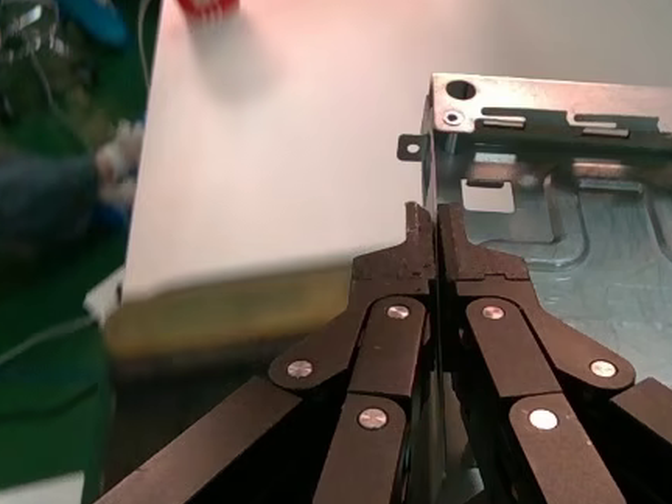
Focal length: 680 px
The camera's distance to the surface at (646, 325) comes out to 16.2 cm.
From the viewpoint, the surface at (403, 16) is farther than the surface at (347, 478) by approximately 49.1 cm.
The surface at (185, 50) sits 59.1 cm from the camera.
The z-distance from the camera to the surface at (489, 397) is 9.8 cm.
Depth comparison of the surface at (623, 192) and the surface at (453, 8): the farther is the surface at (453, 8).
